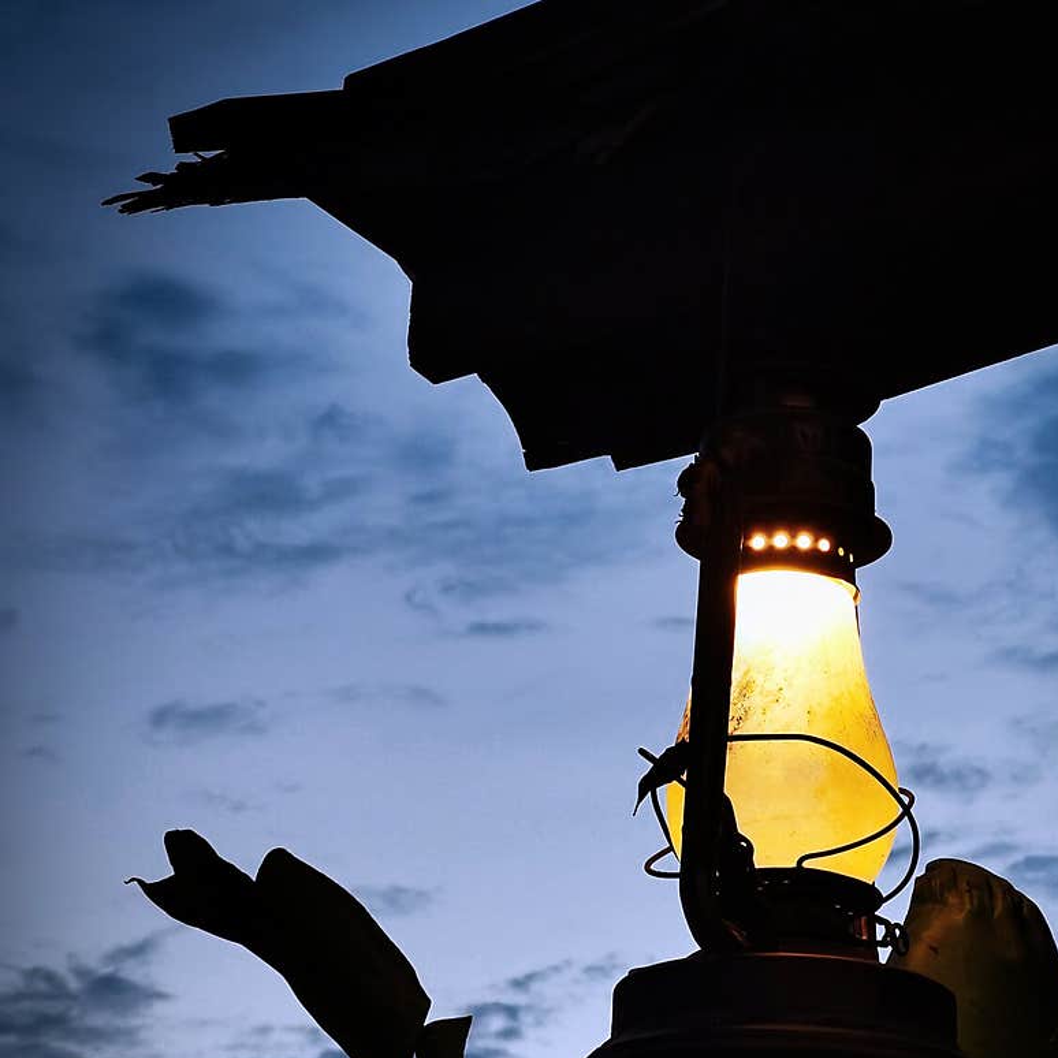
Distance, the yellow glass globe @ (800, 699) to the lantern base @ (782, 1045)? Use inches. 5.4 inches
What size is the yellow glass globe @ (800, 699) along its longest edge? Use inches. 4.3 inches
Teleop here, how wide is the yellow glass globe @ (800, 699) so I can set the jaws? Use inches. 2.9 inches
